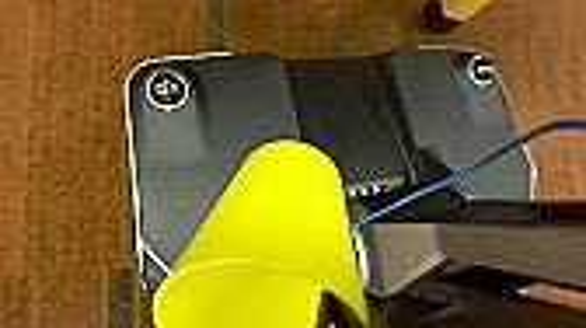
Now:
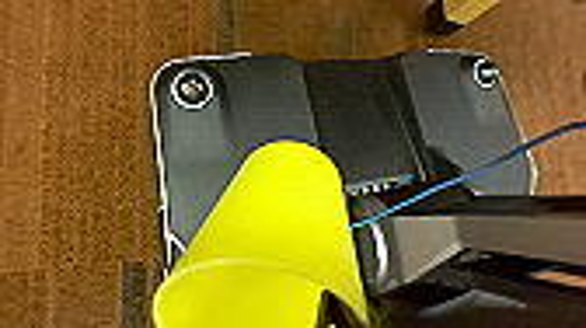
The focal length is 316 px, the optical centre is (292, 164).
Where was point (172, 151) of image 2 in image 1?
[145, 154]
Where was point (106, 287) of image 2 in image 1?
[91, 294]
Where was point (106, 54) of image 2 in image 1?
[91, 54]
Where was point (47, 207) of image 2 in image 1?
[30, 211]
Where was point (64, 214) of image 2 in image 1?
[48, 218]
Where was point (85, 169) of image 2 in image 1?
[70, 172]
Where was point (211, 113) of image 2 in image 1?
[186, 114]
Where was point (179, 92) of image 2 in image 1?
[152, 93]
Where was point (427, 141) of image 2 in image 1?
[418, 142]
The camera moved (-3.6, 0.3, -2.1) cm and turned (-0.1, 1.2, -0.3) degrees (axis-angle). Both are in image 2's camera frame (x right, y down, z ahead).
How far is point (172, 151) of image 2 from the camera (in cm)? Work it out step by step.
Same point in image 1: (145, 154)
Lens distortion: small
With the camera's turn undone = (145, 154) rotated by (0.1, -1.2, 0.3) degrees = (137, 153)
Disparity in x = 137 - 172 = -35 px
Pixels from centre = 137 - 292 = -155 px
Depth = (focal length * move right - pixels from centre * move ahead) / disparity = (316 * (-3.6) - (-155) * (-2.1)) / (-35) = (-1137.6 - 325.5) / (-35) = -1463.1 / (-35) = 41.8 cm
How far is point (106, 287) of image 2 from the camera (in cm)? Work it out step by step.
Same point in image 1: (91, 294)
Lens distortion: small
With the camera's turn undone = (91, 294) rotated by (0.1, -1.2, 0.3) degrees = (81, 294)
Disparity in x = 81 - 106 = -25 px
Pixels from centre = 81 - 292 = -211 px
Depth = (focal length * move right - pixels from centre * move ahead) / disparity = (316 * (-3.6) - (-211) * (-2.1)) / (-25) = (-1137.6 - 443.1) / (-25) = -1580.7 / (-25) = 63.2 cm
